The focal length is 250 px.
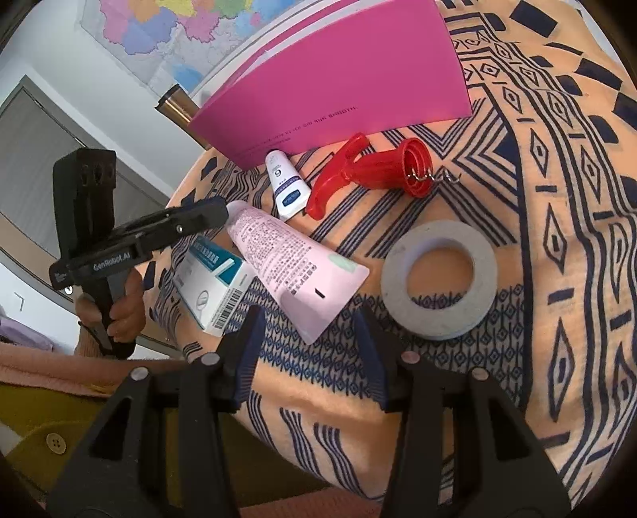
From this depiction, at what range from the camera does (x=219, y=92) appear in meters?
0.282

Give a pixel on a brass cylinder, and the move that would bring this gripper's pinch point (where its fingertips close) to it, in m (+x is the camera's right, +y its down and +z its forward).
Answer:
(179, 106), offset (-0.313, -0.384, 0.328)

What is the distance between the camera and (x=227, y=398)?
0.062m

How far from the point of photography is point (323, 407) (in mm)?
107

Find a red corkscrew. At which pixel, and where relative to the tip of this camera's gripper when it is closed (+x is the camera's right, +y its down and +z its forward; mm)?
(370, 167), offset (38, -89, 17)

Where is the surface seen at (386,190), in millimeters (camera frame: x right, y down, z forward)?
(53, -41, 158)

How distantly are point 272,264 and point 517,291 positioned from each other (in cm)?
14.0

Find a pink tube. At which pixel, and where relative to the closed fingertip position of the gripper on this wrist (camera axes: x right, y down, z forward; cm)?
[295,267], offset (-0.9, -2.6, 1.8)

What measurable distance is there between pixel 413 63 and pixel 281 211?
0.526 ft

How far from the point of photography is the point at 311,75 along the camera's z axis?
158 millimetres

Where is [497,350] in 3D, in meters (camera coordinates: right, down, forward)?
(0.079, 0.042, 0.073)

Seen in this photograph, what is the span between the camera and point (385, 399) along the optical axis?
66 millimetres

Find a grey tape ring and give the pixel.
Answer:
[438, 279]

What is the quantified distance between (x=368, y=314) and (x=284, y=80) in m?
0.188

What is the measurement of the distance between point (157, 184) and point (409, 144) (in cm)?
157.7

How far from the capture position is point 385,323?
115 millimetres

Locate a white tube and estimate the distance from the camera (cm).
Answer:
[285,181], 21.4 cm

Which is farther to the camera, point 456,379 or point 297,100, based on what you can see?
point 297,100

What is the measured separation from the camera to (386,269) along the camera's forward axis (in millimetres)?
120

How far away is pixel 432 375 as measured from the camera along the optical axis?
0.065 m

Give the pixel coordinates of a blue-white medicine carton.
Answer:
[213, 279]

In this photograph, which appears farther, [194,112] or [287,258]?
[194,112]
